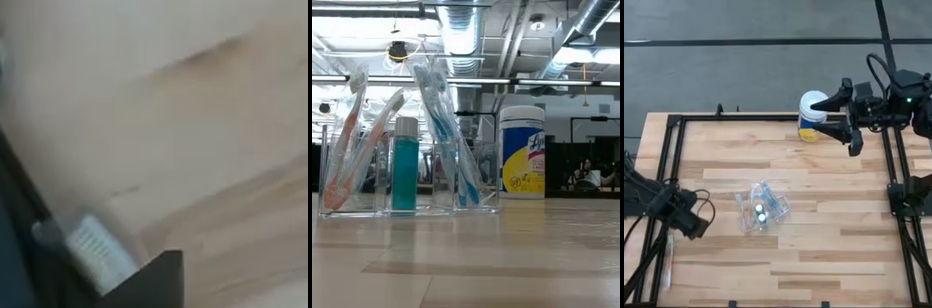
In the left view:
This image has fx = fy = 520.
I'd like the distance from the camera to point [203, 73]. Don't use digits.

Twenty centimetres.

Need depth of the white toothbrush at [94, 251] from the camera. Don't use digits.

Twenty-three centimetres.

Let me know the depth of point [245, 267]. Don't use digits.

Twenty-three centimetres.

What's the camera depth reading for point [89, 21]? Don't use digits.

Twenty centimetres.

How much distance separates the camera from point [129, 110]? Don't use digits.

Twenty-one centimetres.

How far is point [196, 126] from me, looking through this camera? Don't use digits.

Twenty-one centimetres.

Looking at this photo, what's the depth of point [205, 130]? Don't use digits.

Twenty-one centimetres.

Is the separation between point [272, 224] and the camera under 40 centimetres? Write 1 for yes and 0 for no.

1

